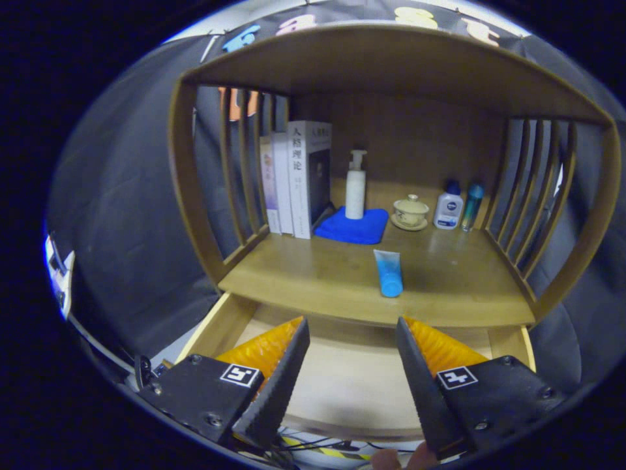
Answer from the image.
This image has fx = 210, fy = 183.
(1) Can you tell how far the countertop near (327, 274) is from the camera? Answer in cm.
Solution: 33.6 centimetres
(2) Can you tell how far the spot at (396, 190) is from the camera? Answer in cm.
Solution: 47.6 centimetres
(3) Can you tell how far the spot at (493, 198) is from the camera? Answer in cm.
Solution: 36.4 centimetres
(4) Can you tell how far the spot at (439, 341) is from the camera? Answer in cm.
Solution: 9.1 centimetres
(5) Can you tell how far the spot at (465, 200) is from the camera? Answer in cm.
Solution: 41.5 centimetres
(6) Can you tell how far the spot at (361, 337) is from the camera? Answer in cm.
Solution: 33.5 centimetres
